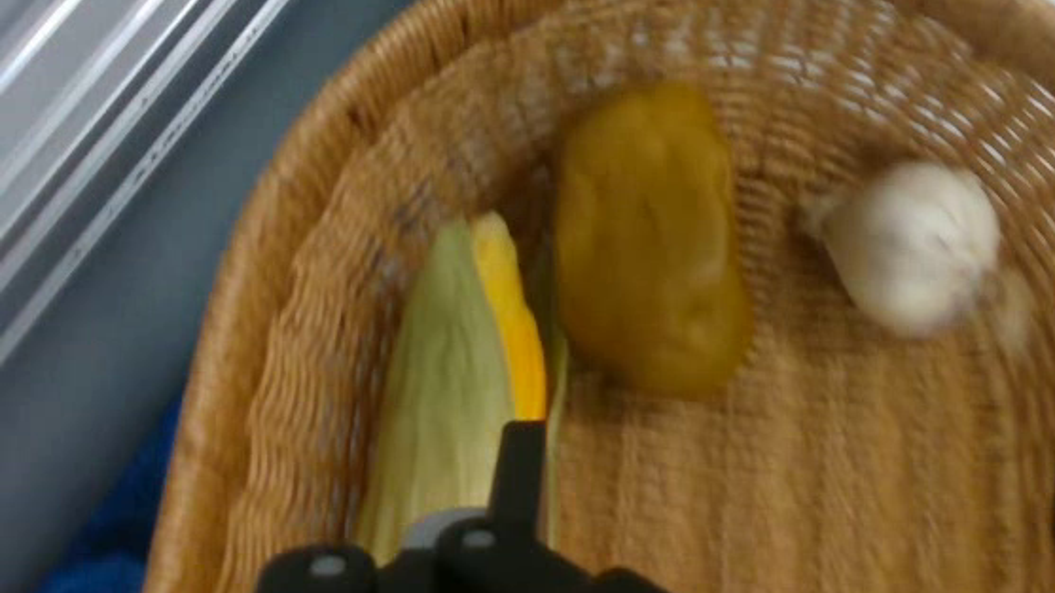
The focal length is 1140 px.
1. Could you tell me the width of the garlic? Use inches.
The garlic: about 1.8 inches.
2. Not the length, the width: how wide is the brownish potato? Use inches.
It measures about 2.0 inches.
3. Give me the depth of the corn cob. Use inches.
I'd estimate 11.3 inches.
